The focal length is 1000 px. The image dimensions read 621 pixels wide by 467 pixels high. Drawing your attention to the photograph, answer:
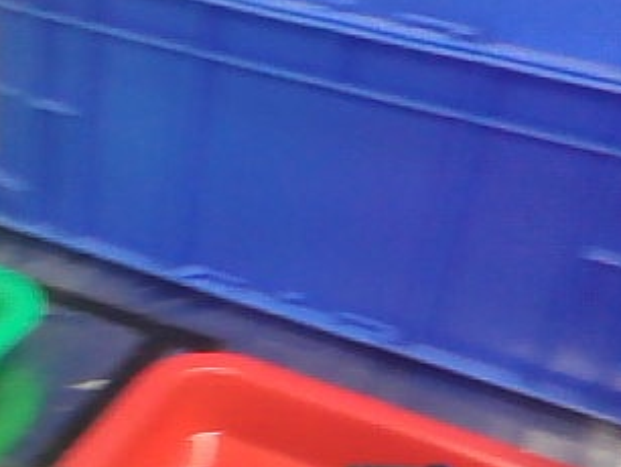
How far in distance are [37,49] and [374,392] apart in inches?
9.82

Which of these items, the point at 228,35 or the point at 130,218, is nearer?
the point at 228,35

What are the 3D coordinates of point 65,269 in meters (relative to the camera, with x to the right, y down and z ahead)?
(-0.137, 0.020, 0.552)

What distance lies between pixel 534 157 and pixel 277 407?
6.26 inches

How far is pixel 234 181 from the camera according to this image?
51.7 centimetres

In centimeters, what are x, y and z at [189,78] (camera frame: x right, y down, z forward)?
(-6.0, -7.8, 50.0)

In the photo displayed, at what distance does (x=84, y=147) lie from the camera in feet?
1.766

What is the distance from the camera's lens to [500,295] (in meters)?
0.493

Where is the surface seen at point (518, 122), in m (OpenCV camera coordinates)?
(0.090, -0.048, 0.455)

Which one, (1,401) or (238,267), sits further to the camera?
(238,267)

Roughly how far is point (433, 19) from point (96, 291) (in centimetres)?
22.7

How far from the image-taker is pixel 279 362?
50.4 centimetres

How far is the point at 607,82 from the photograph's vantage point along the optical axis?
0.433 metres

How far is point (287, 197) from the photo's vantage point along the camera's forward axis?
1.674 feet

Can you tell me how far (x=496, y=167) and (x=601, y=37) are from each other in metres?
0.070

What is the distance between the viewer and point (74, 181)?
54.9cm

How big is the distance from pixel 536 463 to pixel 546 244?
0.109 meters

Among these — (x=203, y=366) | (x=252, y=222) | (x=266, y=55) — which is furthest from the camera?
(x=252, y=222)

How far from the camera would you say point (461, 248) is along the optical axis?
1.605 ft

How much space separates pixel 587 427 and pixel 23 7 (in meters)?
0.351

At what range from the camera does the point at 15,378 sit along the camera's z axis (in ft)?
1.506

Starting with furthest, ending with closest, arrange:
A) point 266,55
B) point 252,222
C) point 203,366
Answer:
1. point 252,222
2. point 266,55
3. point 203,366

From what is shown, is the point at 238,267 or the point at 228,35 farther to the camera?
the point at 238,267
